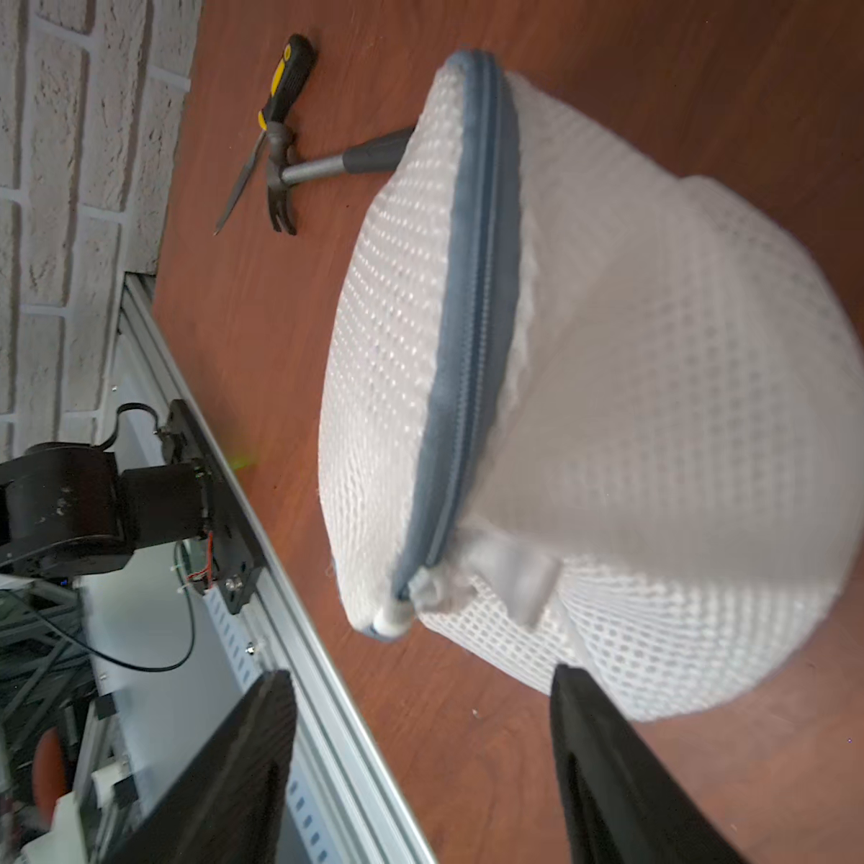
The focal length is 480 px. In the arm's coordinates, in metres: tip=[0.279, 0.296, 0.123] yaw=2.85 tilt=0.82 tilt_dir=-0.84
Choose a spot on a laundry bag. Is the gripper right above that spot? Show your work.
Laundry bag: pixel (647, 346)
Going straight down, the gripper lands at: (636, 556)
Gap right in the image ≈ 0.029 m
Gap up in the image ≈ 0.065 m
Image right, in the arm's axes = (cos(yaw), sin(yaw)) = (cos(2.85), sin(2.85)) = (-0.958, 0.287)
Image up, in the arm's axes = (-sin(yaw), cos(yaw)) = (-0.287, -0.958)
Move = gap right × image right + gap up × image up = 0.029 × (-0.958, 0.287) + 0.065 × (-0.287, -0.958) = (-0.046, -0.054) m
Goal = tip + move = (0.279, 0.296) + (-0.046, -0.054) = (0.233, 0.242) m
Length of the move = √((-0.046)² + (-0.054)²) = 0.071 m
Lined up (within 0.02 m)? 0.071 ≥ 0.02, so no
